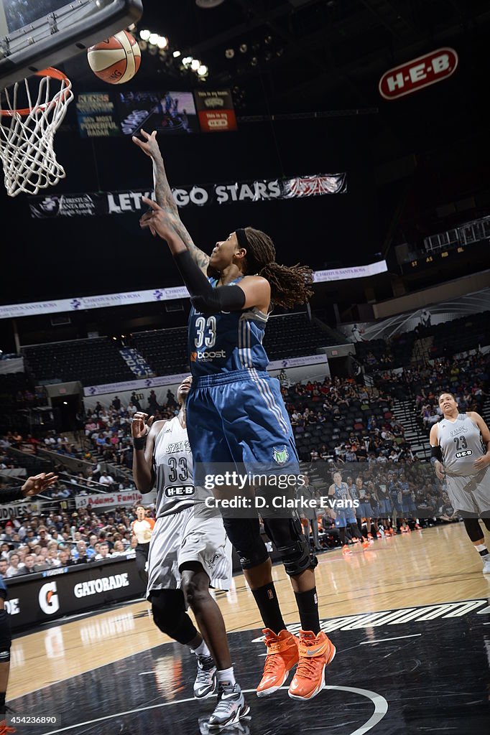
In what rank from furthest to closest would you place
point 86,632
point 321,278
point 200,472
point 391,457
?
point 321,278 → point 391,457 → point 86,632 → point 200,472

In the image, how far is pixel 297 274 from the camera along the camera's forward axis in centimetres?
402

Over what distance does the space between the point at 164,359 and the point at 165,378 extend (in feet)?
5.06

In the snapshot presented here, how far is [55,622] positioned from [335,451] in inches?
446

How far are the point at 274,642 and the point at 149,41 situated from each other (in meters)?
23.7

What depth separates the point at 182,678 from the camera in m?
5.58

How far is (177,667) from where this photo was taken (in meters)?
6.13

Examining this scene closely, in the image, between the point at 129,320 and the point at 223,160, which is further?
the point at 129,320

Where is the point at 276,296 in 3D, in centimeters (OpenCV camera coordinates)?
(18, -41, 403)

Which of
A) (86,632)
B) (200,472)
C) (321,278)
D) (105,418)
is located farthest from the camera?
(321,278)

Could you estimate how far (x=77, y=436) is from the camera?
2411 centimetres

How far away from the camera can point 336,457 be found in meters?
21.1

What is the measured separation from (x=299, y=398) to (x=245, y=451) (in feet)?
75.0

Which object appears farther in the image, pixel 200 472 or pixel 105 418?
pixel 105 418

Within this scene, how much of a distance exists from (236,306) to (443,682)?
231cm

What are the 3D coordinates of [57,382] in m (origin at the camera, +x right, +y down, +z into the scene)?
(-7.12, 0.56, 26.56)

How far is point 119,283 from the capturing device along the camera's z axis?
2733 centimetres

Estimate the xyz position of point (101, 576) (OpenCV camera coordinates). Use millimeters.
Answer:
(-2680, 3902, 13109)

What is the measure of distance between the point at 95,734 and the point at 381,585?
5505 millimetres

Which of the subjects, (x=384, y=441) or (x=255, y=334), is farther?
(x=384, y=441)

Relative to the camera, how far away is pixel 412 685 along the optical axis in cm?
386

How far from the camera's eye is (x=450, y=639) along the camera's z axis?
4.79 m

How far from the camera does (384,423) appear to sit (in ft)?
80.0
